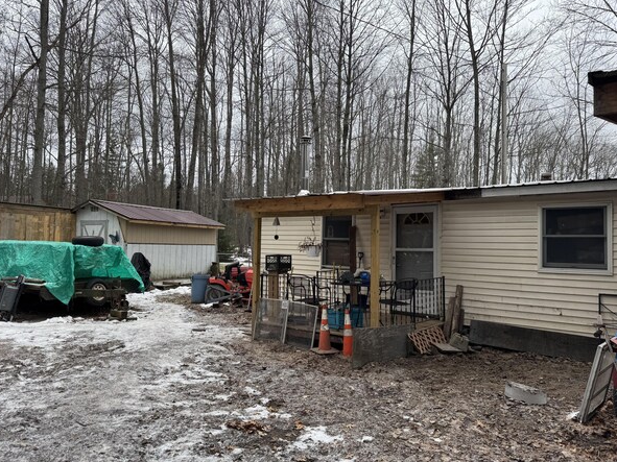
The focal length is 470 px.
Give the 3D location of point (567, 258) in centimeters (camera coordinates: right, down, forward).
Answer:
(370, 39, 674)

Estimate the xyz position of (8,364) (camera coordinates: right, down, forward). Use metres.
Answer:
(-3.82, 1.70, 5.96)

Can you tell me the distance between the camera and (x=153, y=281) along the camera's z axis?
15.6m

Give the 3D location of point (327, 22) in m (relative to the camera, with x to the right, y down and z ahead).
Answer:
(0.80, -8.96, 20.08)

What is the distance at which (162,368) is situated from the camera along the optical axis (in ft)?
19.3

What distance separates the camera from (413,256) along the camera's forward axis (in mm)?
8095

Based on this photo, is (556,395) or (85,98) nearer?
(556,395)

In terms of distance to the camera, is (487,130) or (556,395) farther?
(487,130)

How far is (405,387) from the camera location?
17.4ft

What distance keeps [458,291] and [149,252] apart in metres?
11.1

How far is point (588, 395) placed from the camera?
4227 millimetres

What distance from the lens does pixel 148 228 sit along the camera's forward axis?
1554 cm

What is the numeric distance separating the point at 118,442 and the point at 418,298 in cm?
540

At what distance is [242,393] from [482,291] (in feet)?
14.2

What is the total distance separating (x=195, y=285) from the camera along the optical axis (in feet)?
38.7

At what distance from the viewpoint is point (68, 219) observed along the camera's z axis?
630 inches

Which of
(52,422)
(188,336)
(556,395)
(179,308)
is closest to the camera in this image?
(52,422)

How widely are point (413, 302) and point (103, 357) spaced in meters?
4.47

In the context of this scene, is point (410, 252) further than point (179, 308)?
No

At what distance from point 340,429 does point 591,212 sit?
483cm

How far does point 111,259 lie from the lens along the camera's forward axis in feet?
33.7

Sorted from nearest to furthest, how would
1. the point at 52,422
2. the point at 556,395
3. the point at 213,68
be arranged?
the point at 52,422
the point at 556,395
the point at 213,68

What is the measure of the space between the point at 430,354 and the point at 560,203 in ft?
9.31
